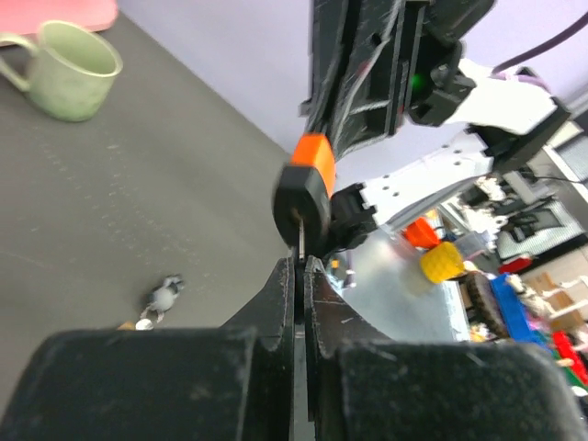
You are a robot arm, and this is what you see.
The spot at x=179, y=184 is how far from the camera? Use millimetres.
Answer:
It's 543 millimetres away.
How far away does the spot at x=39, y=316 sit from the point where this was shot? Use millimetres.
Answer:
Roughly 327 millimetres.
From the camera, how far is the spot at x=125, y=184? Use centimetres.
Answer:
Approximately 47.5 centimetres.
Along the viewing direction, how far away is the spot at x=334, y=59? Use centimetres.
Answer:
Estimated at 21.5 centimetres.
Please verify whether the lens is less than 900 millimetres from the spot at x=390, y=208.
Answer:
yep
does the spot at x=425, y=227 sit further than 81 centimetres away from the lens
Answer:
yep
